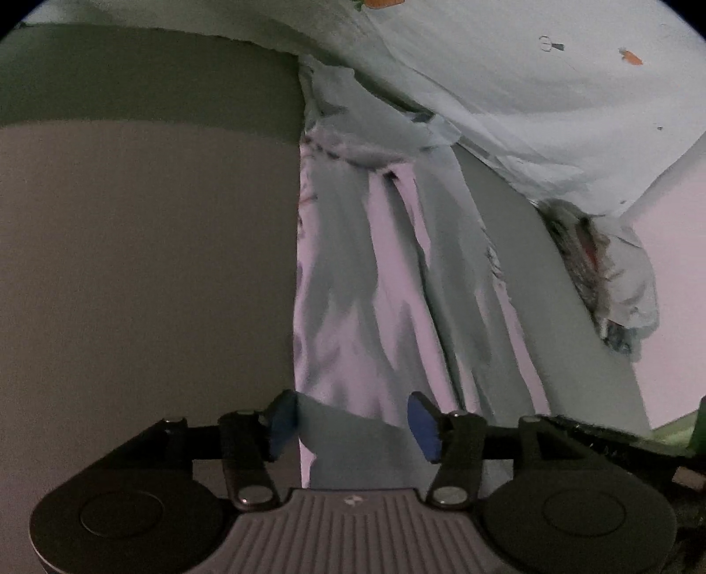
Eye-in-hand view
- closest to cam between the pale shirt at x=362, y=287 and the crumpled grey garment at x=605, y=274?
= pale shirt
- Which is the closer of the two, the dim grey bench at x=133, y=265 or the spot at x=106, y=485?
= spot at x=106, y=485
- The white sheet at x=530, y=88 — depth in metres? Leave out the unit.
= 0.447
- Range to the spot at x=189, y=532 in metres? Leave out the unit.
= 0.044
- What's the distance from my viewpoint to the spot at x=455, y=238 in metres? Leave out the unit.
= 0.321
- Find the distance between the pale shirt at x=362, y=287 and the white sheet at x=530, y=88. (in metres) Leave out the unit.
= 0.560
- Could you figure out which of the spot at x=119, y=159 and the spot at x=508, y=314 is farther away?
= spot at x=508, y=314
